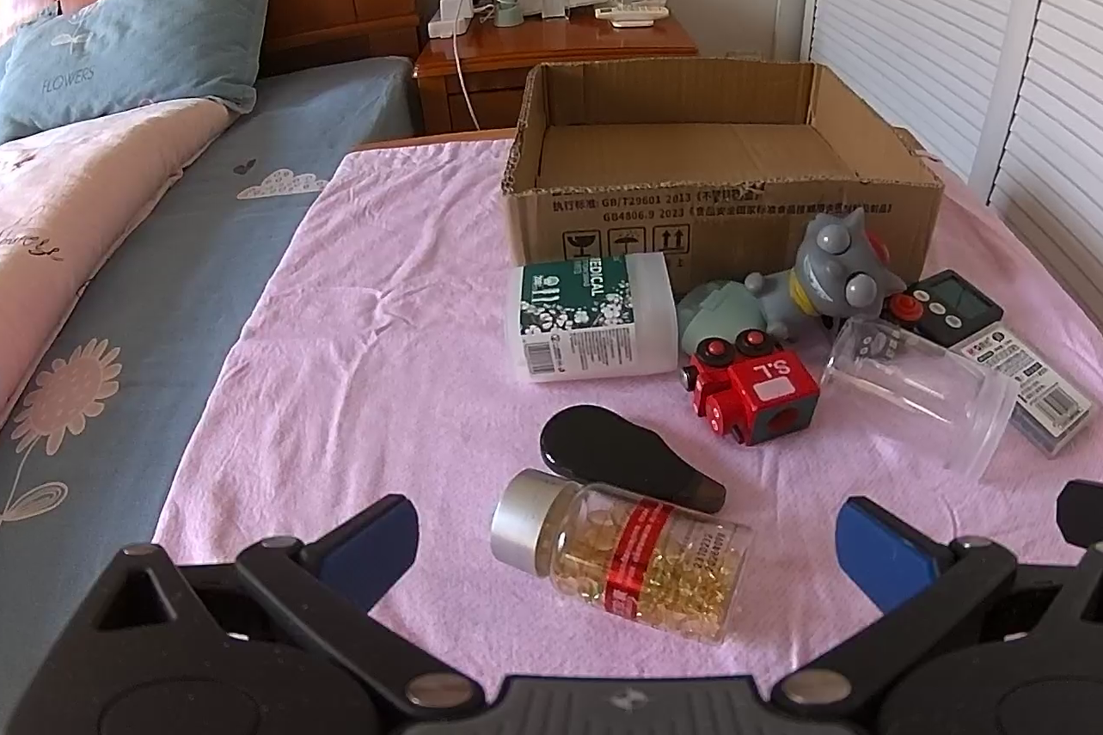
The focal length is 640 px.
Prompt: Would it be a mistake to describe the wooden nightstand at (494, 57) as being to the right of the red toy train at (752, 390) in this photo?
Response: Yes.

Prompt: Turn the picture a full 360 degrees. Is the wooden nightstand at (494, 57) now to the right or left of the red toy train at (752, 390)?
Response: Left.

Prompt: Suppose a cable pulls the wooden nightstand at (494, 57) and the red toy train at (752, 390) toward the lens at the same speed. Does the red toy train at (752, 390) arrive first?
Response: Yes.

